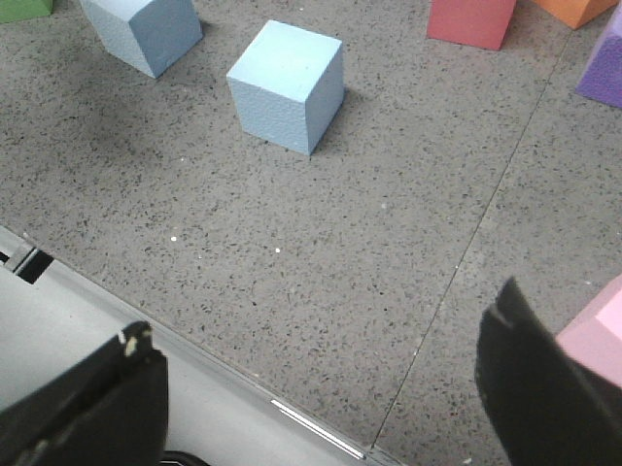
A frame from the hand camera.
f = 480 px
(1) Which way is the pink cube at (590,339), left or right of the gripper jaws?
Solution: Right, as far as I can tell.
(2) tcp to the pink cube at (590,339) along the approach axis, how far
Solution: Approx. 10.9 centimeters.
